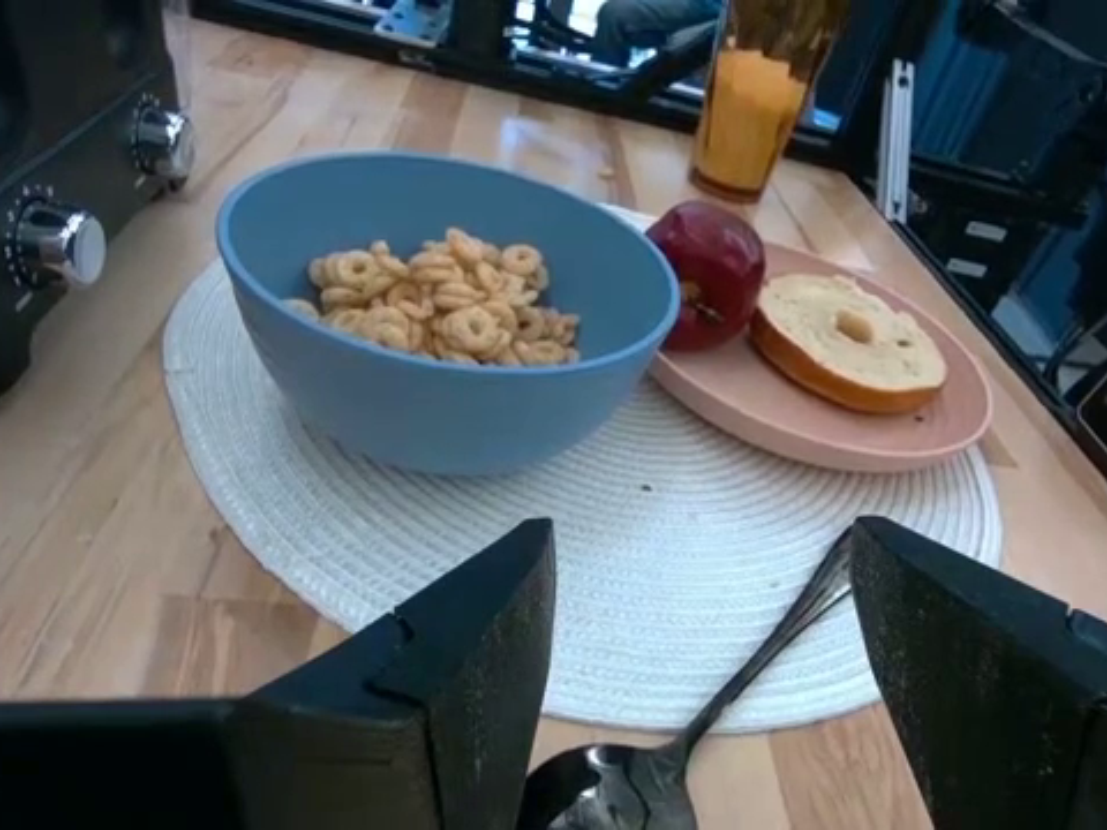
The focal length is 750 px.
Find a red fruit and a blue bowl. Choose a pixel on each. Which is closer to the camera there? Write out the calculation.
Red fruit: at (704, 238), depth: about 33.3 cm
Blue bowl: at (432, 416), depth: about 21.6 cm
Compare the depths: 21.6 < 33.3
Answer: blue bowl
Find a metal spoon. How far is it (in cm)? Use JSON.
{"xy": [600, 787], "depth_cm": 17.9}
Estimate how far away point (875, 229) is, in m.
0.60
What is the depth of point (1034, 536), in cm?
32.7
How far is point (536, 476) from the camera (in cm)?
28.0
